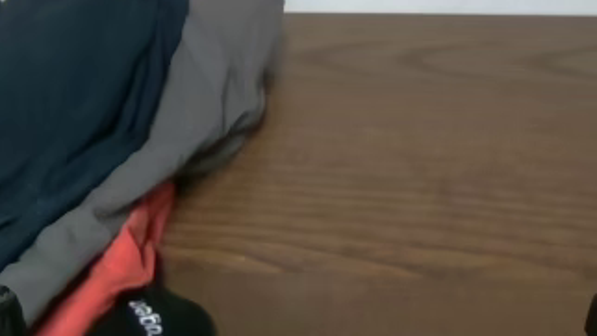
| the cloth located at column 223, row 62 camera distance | 431 millimetres. |
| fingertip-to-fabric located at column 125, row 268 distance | 205 millimetres. |
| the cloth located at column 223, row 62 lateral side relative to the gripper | Left. |
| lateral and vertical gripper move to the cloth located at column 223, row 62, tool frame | Left 61 millimetres / down 91 millimetres. |
